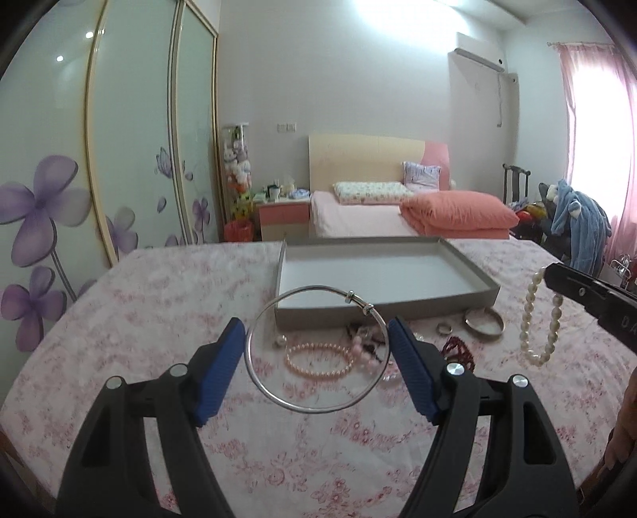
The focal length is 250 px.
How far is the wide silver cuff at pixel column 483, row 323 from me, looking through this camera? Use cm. Roughly 27.7cm
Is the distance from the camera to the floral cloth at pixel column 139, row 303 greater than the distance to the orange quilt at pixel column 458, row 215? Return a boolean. False
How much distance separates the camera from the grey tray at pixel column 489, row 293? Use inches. Roughly 11.6in
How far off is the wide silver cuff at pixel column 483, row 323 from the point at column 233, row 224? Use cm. Roughly 212.1cm
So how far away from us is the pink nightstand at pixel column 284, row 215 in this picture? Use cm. Roughly 207.5cm
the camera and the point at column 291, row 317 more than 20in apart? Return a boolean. False
